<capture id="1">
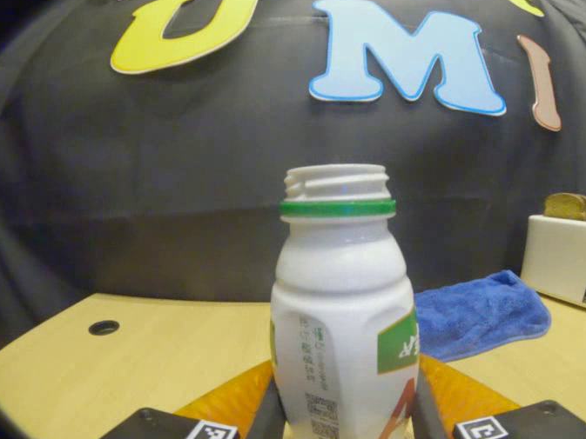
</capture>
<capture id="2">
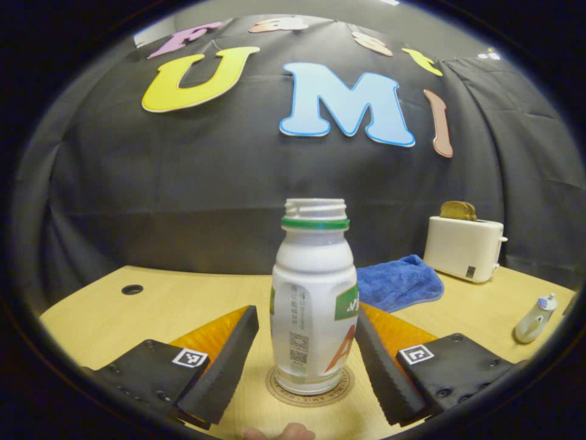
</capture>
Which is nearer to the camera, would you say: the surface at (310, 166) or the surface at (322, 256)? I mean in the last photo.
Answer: surface at (322, 256)
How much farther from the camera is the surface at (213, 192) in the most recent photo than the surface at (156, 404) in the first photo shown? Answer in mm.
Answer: 211
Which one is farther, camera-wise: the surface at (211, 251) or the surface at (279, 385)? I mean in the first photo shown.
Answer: surface at (211, 251)
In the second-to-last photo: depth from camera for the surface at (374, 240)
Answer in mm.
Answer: 85
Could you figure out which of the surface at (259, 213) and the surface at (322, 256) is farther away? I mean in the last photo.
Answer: surface at (259, 213)
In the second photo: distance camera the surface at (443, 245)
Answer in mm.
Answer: 385
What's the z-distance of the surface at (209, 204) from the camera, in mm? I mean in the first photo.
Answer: 414
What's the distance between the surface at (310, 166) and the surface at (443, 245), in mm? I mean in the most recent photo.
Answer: 408
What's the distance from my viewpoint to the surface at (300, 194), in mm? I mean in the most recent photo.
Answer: 412
